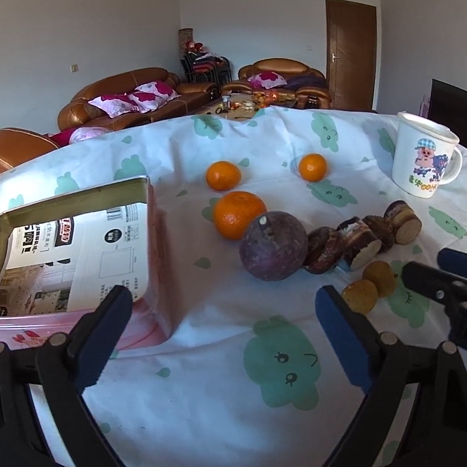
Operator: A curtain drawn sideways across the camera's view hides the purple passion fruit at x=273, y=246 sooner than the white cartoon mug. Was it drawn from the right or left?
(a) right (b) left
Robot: b
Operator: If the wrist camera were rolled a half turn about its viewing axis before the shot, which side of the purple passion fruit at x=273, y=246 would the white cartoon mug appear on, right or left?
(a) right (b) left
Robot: b
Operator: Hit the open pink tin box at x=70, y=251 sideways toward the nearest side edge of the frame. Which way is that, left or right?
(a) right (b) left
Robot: b
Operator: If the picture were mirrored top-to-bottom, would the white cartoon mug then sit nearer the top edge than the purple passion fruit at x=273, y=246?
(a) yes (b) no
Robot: b
